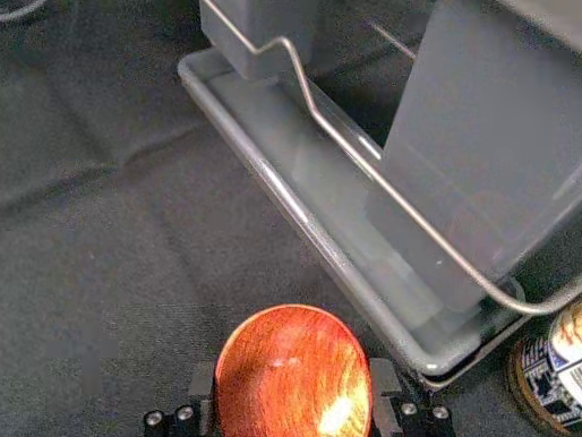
camera range to pixel x=300, y=288:
218 millimetres
pixel x=489, y=391-pixel x=520, y=131 closer to camera:
pixel x=520, y=131
camera-nearest of pixel x=109, y=173 and pixel x=74, y=317:
pixel x=74, y=317
camera distance pixel x=335, y=266 minus pixel x=210, y=391:
62 millimetres
Euclidean distance pixel x=335, y=266 to pixel x=300, y=288:
24 millimetres
